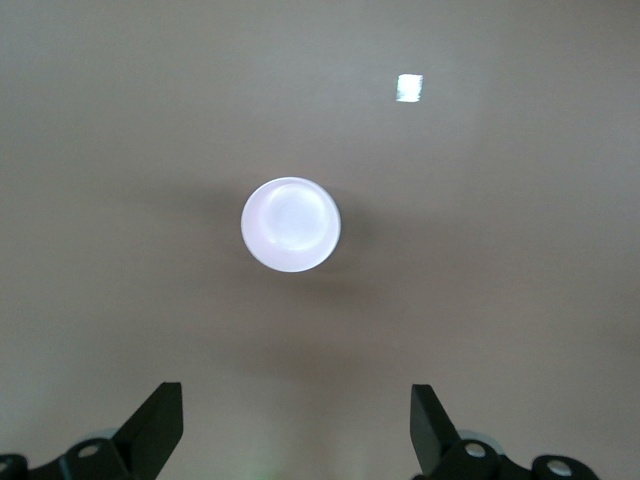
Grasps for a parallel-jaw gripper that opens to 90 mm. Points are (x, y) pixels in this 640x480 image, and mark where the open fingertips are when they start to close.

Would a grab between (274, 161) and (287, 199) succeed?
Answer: Yes

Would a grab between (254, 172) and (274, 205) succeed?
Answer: Yes

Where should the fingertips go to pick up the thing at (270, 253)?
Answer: [[294, 244], [298, 274]]

